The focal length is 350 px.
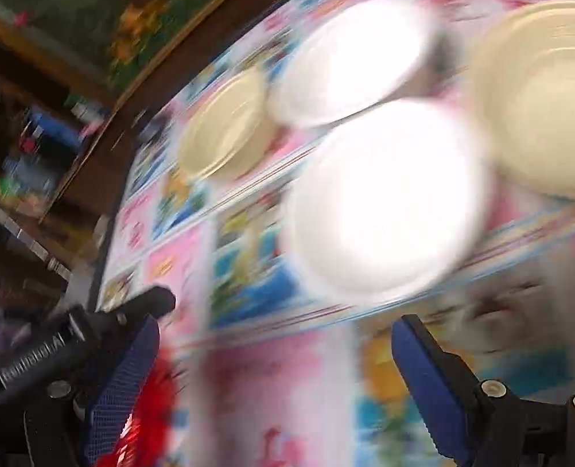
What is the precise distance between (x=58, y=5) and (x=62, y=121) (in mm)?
594

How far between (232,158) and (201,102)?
29.9cm

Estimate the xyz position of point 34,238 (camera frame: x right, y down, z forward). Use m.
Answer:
(-1.716, 0.048, 1.956)

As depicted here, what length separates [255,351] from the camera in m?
0.259

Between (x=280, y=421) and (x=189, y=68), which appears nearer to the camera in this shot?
(x=280, y=421)

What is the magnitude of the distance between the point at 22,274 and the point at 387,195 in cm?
404.9

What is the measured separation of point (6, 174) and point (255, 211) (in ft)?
6.991

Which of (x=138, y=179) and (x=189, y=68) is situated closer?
(x=138, y=179)

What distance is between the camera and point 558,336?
0.131 m

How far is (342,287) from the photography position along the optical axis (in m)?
0.200

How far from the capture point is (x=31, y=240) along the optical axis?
1.932 m

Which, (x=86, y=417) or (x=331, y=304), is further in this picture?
(x=331, y=304)

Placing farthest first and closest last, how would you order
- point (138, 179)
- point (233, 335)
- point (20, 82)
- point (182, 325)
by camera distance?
point (20, 82)
point (138, 179)
point (182, 325)
point (233, 335)

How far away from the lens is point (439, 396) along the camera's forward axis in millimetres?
78

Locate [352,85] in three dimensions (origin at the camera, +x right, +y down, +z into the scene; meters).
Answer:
(0.061, -0.137, 0.304)

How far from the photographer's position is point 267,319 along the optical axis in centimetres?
26.7

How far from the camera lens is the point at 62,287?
328.3cm

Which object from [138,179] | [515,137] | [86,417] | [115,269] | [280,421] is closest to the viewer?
[86,417]

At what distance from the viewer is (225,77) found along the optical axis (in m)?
0.544

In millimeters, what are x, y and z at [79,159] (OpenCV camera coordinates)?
(-1018, -356, 1492)

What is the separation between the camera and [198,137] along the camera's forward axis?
41.8cm

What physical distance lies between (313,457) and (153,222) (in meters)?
0.396

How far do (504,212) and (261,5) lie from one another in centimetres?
124.1
